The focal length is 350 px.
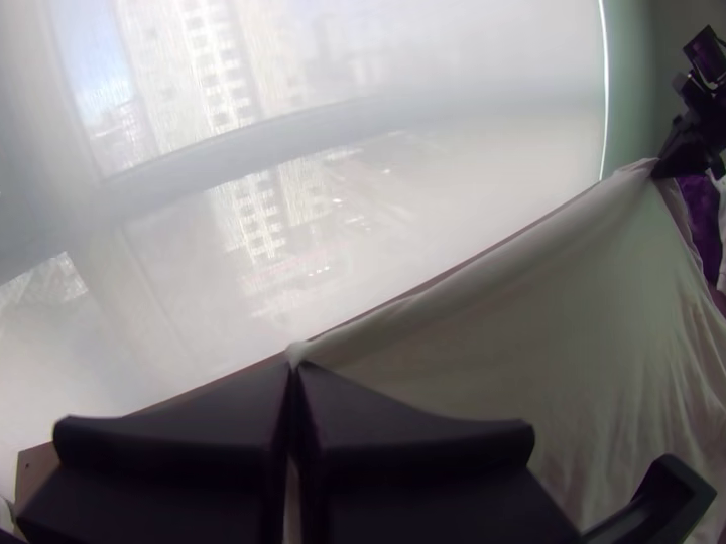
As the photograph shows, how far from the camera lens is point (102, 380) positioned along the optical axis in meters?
0.39

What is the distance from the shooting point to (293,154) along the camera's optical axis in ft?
1.35

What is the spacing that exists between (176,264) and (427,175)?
393mm

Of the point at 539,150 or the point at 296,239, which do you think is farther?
the point at 539,150

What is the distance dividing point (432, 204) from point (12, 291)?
2.102 feet

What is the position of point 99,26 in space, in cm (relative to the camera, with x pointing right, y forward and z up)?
(-25.7, 21.6, 26.9)

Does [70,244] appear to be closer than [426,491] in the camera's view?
No

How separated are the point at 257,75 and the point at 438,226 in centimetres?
37.7

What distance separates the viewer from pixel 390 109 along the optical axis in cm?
45.1

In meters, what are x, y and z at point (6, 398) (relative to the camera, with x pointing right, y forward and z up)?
(-0.553, 0.302, -0.209)

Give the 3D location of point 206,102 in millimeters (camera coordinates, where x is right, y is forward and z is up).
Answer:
(-165, 325, 193)

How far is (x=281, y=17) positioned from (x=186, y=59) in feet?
0.40

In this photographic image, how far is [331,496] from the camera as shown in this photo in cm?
3.9

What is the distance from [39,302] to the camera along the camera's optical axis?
0.984ft

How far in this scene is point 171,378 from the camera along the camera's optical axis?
44.6 centimetres

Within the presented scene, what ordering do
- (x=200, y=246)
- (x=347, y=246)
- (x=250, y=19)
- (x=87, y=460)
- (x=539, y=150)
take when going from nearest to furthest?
(x=87, y=460)
(x=250, y=19)
(x=200, y=246)
(x=347, y=246)
(x=539, y=150)

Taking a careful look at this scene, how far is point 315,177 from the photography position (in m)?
0.44

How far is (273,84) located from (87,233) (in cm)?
28.5

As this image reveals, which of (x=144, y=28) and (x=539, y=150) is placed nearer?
(x=144, y=28)

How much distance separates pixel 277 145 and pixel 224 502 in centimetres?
41.3

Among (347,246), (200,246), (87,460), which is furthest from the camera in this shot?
(347,246)

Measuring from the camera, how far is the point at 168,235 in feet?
1.21

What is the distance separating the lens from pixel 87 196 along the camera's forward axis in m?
0.29
